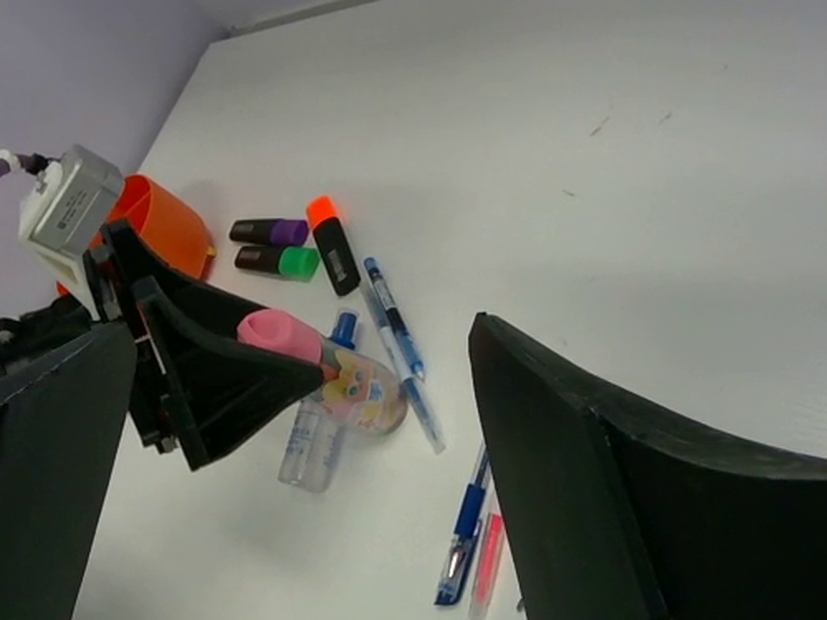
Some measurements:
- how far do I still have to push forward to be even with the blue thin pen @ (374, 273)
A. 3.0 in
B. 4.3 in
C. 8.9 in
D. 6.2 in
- C
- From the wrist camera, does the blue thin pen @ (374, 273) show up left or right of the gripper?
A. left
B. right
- B
